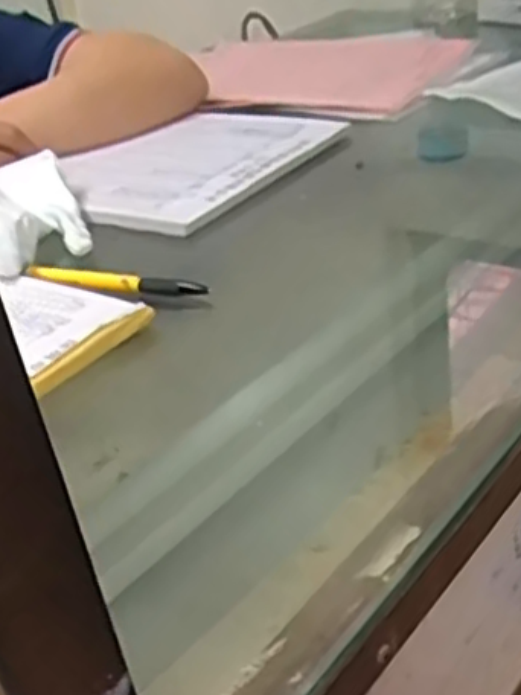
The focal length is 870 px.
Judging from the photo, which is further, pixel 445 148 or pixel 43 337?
pixel 445 148

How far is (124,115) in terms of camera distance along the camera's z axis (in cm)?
72.9

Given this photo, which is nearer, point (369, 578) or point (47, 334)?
point (369, 578)

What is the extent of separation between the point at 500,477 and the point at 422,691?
92 millimetres

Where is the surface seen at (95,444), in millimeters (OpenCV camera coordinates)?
(-138, 82, 730)

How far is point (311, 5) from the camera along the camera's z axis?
4.361 feet

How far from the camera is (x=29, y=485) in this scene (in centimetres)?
15.4

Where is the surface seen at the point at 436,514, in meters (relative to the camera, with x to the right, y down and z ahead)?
(0.066, 0.063, 0.320)

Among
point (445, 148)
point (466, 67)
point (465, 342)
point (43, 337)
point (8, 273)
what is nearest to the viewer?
point (43, 337)

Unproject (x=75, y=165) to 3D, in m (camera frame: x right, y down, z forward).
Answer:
(-0.146, -0.142, 0.714)

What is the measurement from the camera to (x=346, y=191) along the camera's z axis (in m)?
1.35

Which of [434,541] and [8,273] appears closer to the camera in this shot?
[434,541]

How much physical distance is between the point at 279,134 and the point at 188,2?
0.85 m

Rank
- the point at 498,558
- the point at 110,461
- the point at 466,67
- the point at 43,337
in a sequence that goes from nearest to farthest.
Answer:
1. the point at 498,558
2. the point at 43,337
3. the point at 110,461
4. the point at 466,67

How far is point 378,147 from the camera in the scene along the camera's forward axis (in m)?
1.25

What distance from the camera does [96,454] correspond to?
0.73 meters

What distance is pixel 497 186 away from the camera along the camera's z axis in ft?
3.77

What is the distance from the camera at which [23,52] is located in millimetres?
843

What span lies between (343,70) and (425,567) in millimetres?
747

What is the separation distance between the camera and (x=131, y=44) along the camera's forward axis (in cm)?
76.1

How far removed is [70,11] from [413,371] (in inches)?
32.88

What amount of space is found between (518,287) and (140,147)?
753mm

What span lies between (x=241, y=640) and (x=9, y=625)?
1.379 feet
